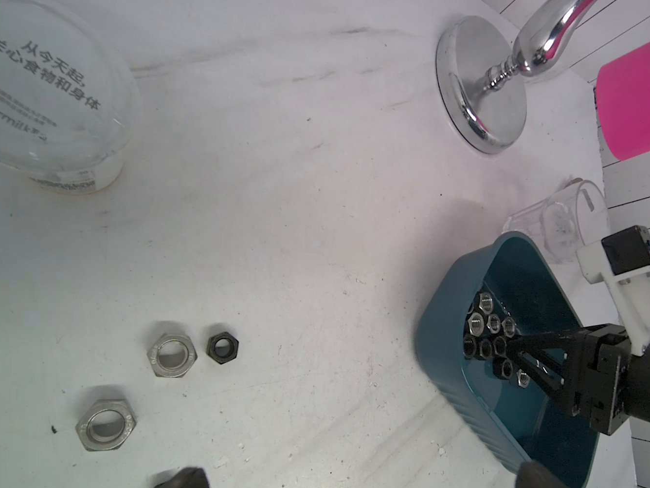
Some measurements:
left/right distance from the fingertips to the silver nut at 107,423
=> left 0.137 m
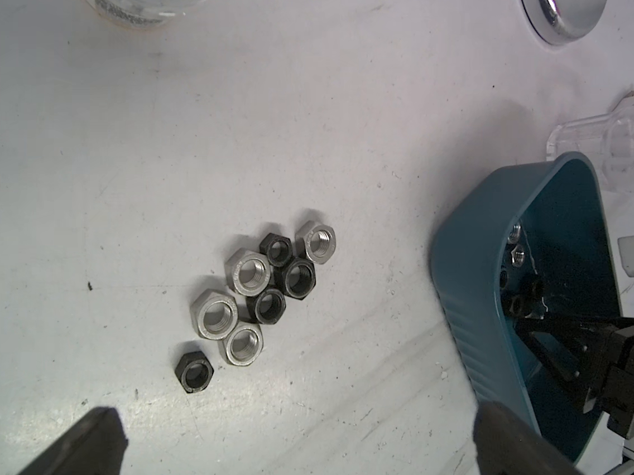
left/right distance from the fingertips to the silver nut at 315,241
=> right 0.019 m
